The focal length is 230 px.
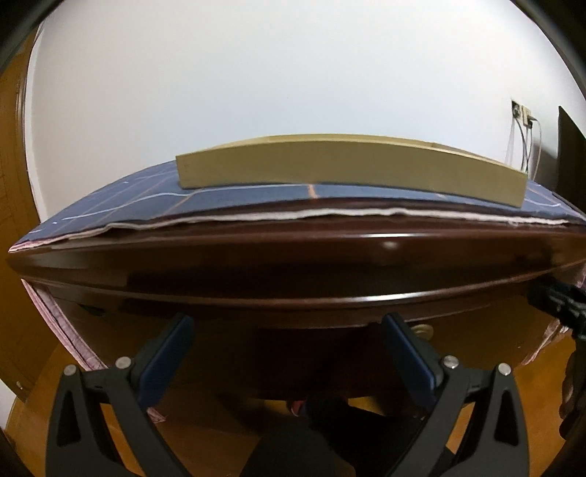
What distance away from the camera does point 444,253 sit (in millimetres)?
91

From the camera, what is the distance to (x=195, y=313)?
11.5cm

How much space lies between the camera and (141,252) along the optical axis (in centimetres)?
10.2

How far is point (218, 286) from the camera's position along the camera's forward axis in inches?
4.29

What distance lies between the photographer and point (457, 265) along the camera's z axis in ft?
0.309

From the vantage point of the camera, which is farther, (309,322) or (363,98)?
(363,98)

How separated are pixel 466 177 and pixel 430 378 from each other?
0.135 metres

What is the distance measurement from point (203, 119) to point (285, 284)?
55.5 centimetres

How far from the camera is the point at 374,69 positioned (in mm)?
403

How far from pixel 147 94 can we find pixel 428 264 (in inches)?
27.79

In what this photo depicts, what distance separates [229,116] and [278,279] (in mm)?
531

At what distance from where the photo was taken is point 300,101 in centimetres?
46.2

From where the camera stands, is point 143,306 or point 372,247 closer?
point 372,247

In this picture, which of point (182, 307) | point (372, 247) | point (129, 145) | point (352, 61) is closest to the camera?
point (372, 247)

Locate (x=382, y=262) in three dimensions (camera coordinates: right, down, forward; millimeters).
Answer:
(43, 5, 96)

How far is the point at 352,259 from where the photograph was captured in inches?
3.78

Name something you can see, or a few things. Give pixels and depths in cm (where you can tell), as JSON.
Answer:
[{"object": "blue plaid cloth", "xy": [238, 198]}, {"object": "dark brown wooden desk", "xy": [293, 264], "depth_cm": 9.9}, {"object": "brass keyhole", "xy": [423, 330]}, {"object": "shallow tan box", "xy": [348, 165], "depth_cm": 13.3}]

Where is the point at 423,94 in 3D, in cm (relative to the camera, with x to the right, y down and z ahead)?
(37.2, -43.0, 42.5)
